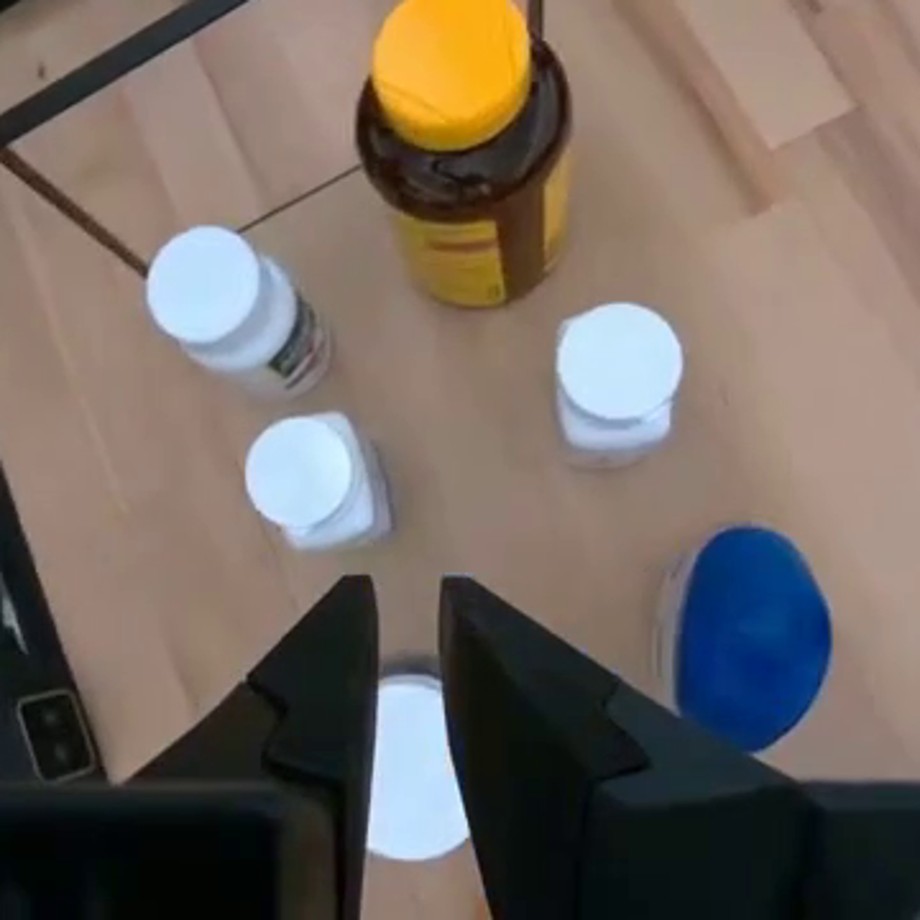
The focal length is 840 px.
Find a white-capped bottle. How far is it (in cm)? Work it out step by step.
Location: (231, 310)
Opposite edges: (194, 360), (282, 271)
Span in pixels = √((282 - 194)² + (360 - 271)²) = 125 px
Actual span ≈ 4.8 cm
Distance = focal length × actual span / span in pixels = 840 × 4.8 / 125 = 32.3 cm
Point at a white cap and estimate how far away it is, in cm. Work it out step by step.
Location: (617, 343)
Opposite edges: (558, 362), (681, 362)
Span in pixels = 681 - 558 = 123 px
Actual span ≈ 3.9 cm
Distance = focal length × actual span / span in pixels = 840 × 3.9 / 123 = 26.6 cm
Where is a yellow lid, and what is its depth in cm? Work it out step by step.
Location: (453, 42)
Opposite edges: (371, 75), (527, 75)
Span in pixels = 527 - 371 = 156 px
Actual span ≈ 4.6 cm
Distance = focal length × actual span / span in pixels = 840 × 4.6 / 156 = 24.8 cm
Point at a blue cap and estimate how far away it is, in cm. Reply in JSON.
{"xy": [755, 617], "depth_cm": 24.8}
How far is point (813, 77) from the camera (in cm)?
39.5
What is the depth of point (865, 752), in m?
0.351
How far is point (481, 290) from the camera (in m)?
0.345
